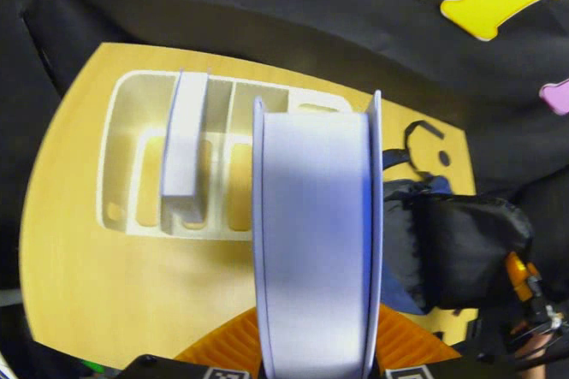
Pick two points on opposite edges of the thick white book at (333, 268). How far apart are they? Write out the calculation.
Actual size ~ 4.3 cm
Opposite edges: (254, 268), (381, 268)
Apparent size = 381 - 254 = 127 px
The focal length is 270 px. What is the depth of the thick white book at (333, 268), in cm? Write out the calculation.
Distance = focal length * actual size / apparent size = 270 * 4.3 / 127 = 9.1 cm
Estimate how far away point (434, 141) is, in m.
0.74
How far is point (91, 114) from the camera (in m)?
0.39
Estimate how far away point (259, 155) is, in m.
0.09
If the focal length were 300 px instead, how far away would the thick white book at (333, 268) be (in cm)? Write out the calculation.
Distance = focal length * actual size / apparent size = 300 * 4.3 / 127 = 10.2 cm
